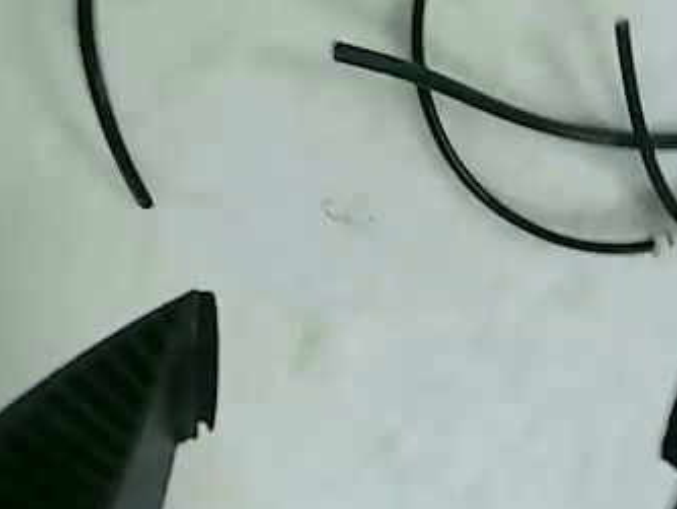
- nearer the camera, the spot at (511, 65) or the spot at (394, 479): the spot at (511, 65)
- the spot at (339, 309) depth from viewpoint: 24.1 cm
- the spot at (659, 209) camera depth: 23.8 cm
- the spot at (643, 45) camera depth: 22.5 cm
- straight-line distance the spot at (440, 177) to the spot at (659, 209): 5.6 cm
